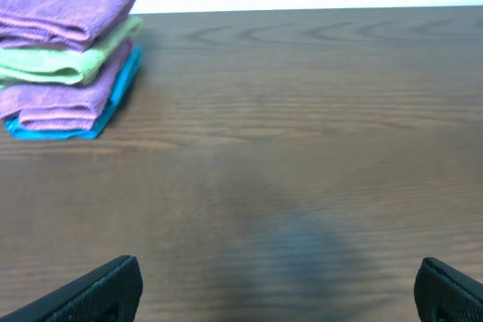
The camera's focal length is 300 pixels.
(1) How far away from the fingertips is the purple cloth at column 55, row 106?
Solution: 312 millimeters
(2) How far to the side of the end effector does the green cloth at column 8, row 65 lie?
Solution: 252 millimeters left
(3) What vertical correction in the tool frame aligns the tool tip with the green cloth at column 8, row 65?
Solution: 35 millimeters up
